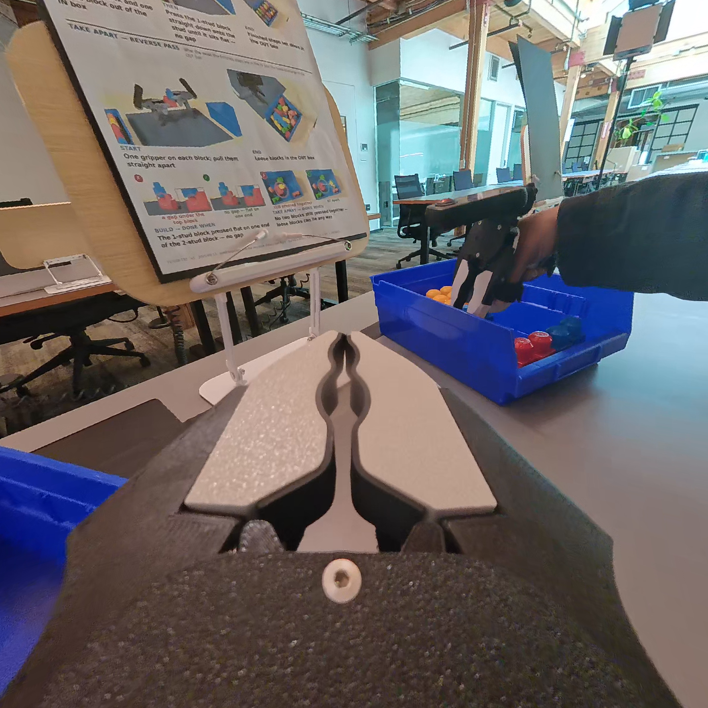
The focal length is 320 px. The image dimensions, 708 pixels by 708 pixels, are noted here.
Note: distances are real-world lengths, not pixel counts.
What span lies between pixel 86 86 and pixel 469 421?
396 millimetres

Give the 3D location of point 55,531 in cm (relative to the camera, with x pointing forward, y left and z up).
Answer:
(22.6, 21.4, -12.8)

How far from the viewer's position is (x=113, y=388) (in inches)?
72.42

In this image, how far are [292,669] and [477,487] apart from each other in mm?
45

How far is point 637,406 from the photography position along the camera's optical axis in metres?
0.361

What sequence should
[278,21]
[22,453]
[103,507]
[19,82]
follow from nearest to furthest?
1. [103,507]
2. [22,453]
3. [19,82]
4. [278,21]

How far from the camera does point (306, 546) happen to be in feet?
0.798

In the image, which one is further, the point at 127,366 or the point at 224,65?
the point at 127,366

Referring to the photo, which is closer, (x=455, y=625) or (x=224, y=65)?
(x=455, y=625)

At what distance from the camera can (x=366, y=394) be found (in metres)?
0.093

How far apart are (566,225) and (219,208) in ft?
1.268

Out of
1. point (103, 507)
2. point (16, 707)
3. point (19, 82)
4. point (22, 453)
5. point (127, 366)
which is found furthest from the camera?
point (127, 366)

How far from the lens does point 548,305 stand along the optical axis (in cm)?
49.4

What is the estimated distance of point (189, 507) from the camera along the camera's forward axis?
6.2 cm

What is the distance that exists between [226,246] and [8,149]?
710.5 centimetres

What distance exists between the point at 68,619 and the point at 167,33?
45.7 cm

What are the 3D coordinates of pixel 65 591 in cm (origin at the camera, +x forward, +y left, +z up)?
(4.9, 4.5, -3.7)

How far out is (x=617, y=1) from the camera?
4893 mm

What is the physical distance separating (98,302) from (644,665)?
1781 mm

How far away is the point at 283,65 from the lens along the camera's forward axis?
0.394 m

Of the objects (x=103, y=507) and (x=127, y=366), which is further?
(x=127, y=366)

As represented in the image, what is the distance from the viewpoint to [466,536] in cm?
5.9

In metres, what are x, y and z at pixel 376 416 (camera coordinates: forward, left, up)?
(0.084, -0.006, -0.017)
